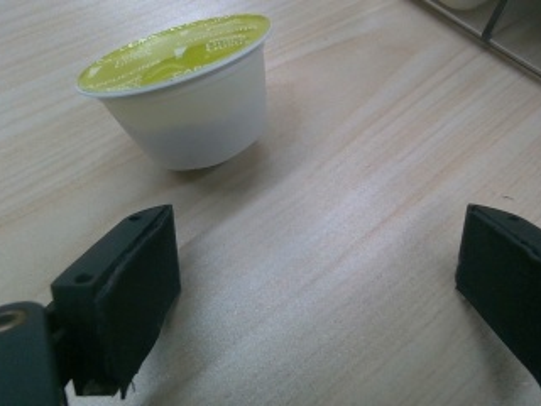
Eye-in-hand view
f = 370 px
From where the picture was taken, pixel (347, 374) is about 9 cm away.
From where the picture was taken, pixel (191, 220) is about 11 cm away.
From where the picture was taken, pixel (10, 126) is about 13 cm away.
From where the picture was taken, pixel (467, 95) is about 14 cm away.
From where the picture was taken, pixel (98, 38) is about 16 cm away.
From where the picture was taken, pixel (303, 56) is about 15 cm away.
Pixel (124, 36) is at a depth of 16 cm.
